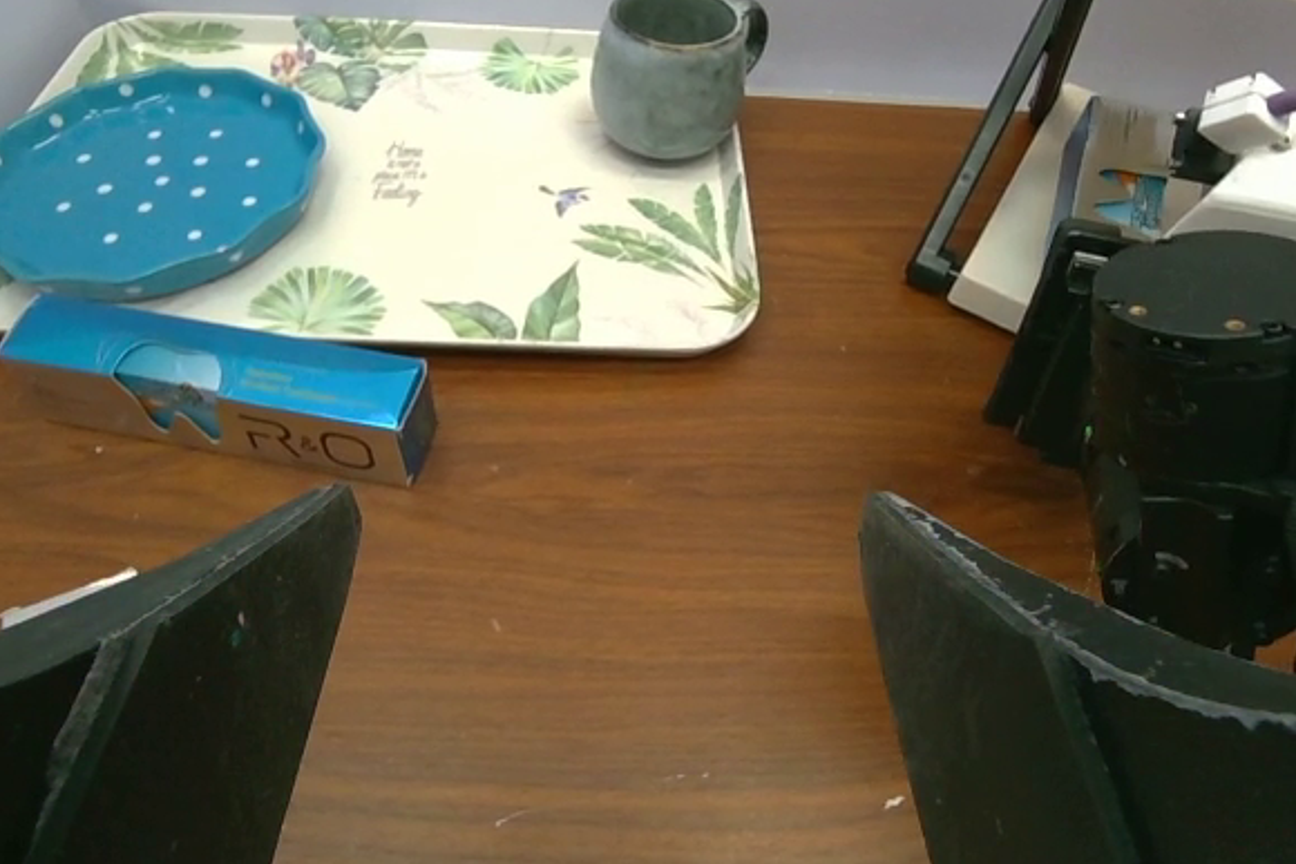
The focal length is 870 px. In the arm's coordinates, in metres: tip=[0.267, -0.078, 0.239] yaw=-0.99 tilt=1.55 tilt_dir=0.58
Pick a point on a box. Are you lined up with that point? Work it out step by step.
Box: at (195, 385)
Where the gripper would land if lowered straight down: (593, 838)
Gap right in the picture: about -0.180 m
Gap up in the picture: about 0.166 m
Picture right, in the arm's axes = (cos(yaw), sin(yaw)) = (cos(-0.99), sin(-0.99)) = (0.549, -0.836)
Picture up, in the arm's axes = (-sin(yaw), cos(yaw)) = (0.836, 0.549)
Move = gap right * picture right + gap up * picture up = -0.180 * (0.549, -0.836) + 0.166 * (0.836, 0.549) = (0.040, 0.242) m
Goal = tip + move = (0.267, -0.078) + (0.040, 0.242) = (0.307, 0.164) m
Distance to move = sqrt(0.040^2 + 0.242^2) = 0.245 m
Lined up (within 0.02 m)? 0.245 >= 0.02, so no
